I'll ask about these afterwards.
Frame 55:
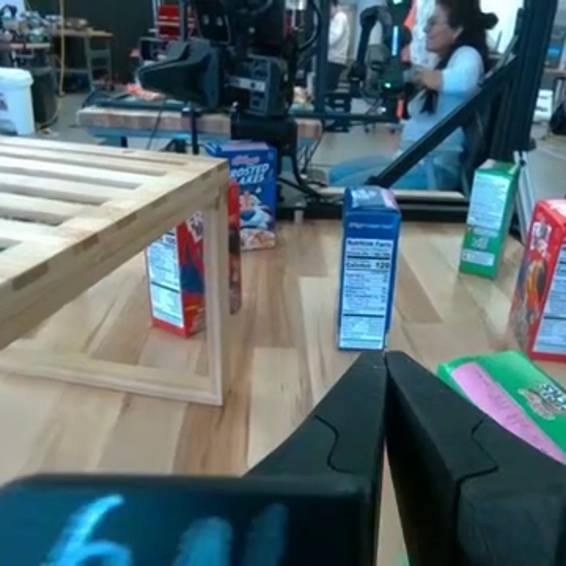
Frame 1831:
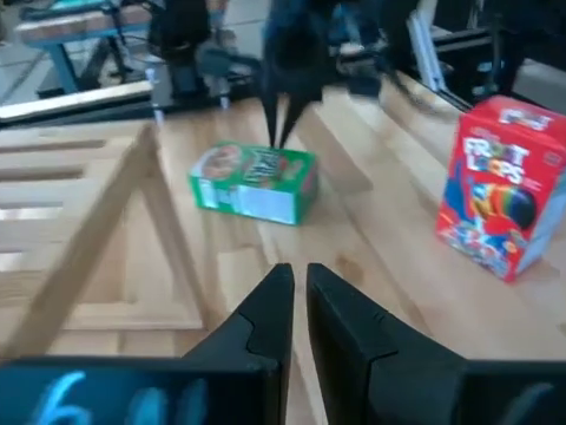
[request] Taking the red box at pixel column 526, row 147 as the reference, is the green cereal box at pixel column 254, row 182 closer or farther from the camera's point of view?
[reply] farther
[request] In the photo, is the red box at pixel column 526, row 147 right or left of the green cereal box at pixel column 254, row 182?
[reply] right
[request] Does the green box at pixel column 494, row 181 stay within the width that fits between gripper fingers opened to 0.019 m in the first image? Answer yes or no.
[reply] no
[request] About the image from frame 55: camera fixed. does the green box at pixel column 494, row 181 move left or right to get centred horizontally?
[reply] left
